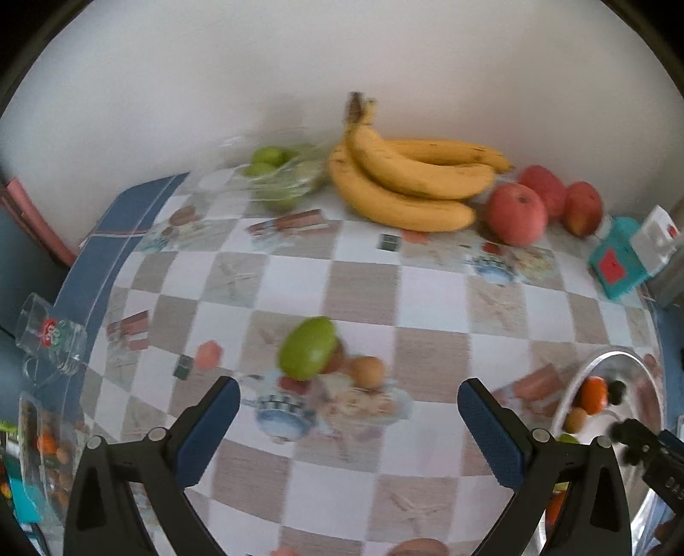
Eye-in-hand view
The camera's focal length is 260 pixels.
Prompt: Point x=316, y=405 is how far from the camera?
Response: 0.194 m

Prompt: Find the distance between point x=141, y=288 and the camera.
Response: 0.258 m

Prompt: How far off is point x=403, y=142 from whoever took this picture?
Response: 0.251 m

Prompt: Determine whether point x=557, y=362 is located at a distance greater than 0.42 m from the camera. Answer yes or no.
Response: no

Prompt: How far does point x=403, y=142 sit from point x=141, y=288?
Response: 0.361 m

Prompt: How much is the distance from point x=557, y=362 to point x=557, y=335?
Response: 0.028 m

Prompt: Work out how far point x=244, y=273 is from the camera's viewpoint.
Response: 0.255 m

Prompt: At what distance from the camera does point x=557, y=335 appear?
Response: 0.199 m

